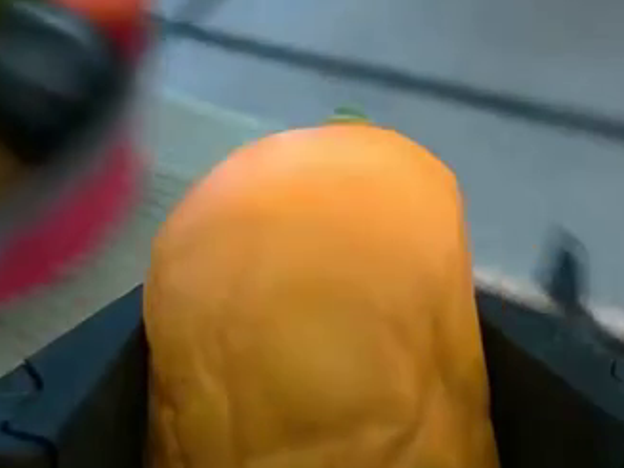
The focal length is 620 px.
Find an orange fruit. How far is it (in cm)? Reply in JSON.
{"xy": [313, 329], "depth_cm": 7.5}
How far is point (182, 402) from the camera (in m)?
0.079
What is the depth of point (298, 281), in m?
0.078
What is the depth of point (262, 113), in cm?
183.2
